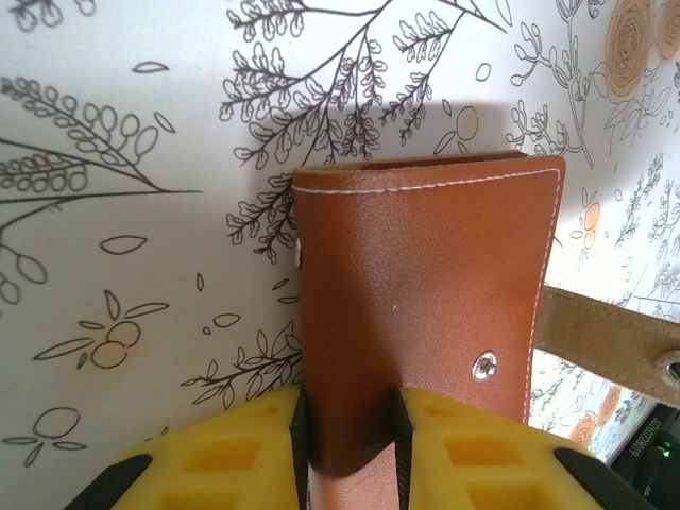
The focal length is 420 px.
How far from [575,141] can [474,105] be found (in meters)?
0.061

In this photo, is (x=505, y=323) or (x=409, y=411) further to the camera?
(x=505, y=323)

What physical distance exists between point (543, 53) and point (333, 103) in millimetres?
79

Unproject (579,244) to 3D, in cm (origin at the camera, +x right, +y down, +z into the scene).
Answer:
(9.7, -0.4, 16.9)

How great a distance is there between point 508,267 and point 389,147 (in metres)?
0.041

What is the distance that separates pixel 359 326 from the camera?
0.078 metres

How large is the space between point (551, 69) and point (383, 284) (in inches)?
3.85

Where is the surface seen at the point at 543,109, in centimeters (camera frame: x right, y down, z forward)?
(6.3, -4.6, 12.9)

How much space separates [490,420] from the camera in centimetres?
7.3

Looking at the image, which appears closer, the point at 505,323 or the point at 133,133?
the point at 133,133

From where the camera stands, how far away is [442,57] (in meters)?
0.098

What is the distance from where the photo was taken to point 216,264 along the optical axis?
0.076 meters

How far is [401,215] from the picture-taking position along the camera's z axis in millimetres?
76

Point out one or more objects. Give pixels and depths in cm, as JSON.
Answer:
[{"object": "brown card holder", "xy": [426, 266], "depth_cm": 8.3}, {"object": "floral table", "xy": [159, 128], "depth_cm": 6.5}]

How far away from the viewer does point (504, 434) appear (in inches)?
2.71

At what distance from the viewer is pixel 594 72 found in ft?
0.469

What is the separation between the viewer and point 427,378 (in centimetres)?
9.4
